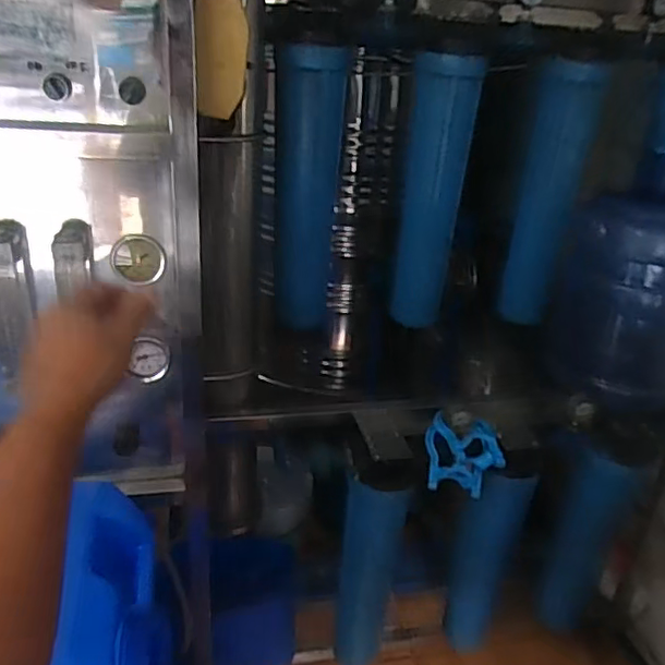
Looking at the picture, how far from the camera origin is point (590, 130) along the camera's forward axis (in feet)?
4.030

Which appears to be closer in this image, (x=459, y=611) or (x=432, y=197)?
(x=432, y=197)

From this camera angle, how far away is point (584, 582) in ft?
5.207

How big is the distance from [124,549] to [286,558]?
74.0 centimetres

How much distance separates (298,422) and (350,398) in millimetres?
1270

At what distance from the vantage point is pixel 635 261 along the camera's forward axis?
3.905 ft

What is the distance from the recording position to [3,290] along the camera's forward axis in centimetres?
81.1

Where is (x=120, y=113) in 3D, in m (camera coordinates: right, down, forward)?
(-0.253, -0.261, 0.750)

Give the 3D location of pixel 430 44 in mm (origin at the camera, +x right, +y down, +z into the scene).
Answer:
(180, -531, 1159)

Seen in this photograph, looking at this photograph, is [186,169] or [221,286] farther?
[221,286]

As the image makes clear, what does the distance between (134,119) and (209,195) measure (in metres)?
0.272

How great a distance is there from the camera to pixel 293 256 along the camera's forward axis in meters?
1.233

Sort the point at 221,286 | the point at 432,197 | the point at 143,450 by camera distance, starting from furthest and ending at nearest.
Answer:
the point at 432,197 > the point at 221,286 > the point at 143,450

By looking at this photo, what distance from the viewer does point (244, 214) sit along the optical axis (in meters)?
1.069

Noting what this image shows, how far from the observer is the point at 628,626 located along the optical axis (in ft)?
6.143

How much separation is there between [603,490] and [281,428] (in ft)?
2.516

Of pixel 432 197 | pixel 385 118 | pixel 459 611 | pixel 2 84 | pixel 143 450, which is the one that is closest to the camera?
pixel 2 84

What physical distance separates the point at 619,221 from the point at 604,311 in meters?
0.196

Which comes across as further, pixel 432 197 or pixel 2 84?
pixel 432 197

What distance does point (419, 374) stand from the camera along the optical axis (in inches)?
84.21

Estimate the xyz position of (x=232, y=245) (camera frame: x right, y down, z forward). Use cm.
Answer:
(-17.2, -14.9, 108.5)

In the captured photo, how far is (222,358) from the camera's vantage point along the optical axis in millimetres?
1172

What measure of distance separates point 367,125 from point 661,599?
1687 millimetres
